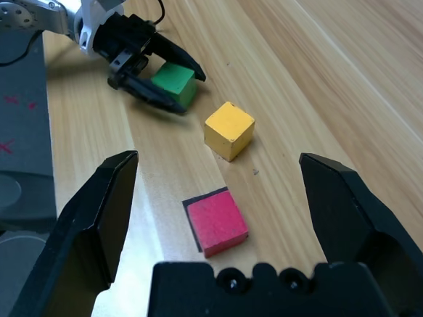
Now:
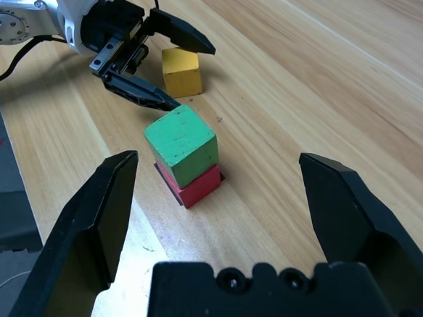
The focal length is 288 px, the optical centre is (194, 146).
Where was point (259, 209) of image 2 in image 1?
hidden
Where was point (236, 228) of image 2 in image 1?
hidden
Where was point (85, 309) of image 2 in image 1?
on the gripper
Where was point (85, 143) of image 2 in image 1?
hidden
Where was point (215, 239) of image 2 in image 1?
hidden
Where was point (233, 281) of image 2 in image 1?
on the gripper
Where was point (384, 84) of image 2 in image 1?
out of view
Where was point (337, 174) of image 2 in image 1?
on the gripper
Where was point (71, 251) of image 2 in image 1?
on the gripper
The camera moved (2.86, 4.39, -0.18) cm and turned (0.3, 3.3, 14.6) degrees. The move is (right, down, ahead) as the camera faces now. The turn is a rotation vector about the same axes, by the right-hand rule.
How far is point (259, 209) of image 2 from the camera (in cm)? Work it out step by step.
Same point in image 1: hidden, so can't triangulate
Depth by eye ≈ 25.1 cm
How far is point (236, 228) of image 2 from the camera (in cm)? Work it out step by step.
Same point in image 1: hidden, so can't triangulate
Depth by eye ≈ 24.4 cm
